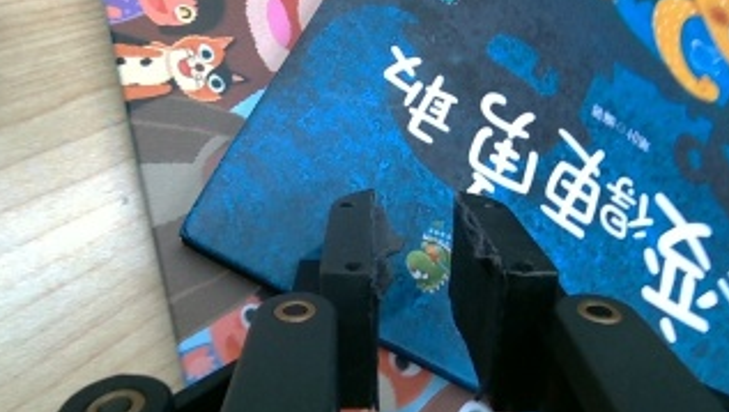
**Question:** Where along the depth axis is the blue cover seen at (589, 100), counting from the camera? I need it in millimeters. Tell me briefly.
**Answer:** Around 153 millimetres.

**Question:** Estimate the distance that separates the blue cover seen at (589, 100) and point (143, 54). I need it in millimeters. Tell me briefly.
**Answer:** roughly 125 millimetres

**Question:** Guess how far point (143, 54) is from the lens. I need it in millimeters. Tell me briefly.
**Answer:** Depth: 116 millimetres.

**Question:** Point (364, 146) — depth? I need it in millimeters. Answer in a sentence.
**Answer:** The depth is 120 millimetres.

**Question:** Guess how far point (679, 118) is from the lens. I need it in millimeters. Tell me briefly.
**Answer:** Estimated at 165 millimetres.

**Question:** What depth does the camera see point (251, 302) at? I need it in millimeters. Answer in a sentence.
**Answer:** Point (251, 302) sits about 106 millimetres away.

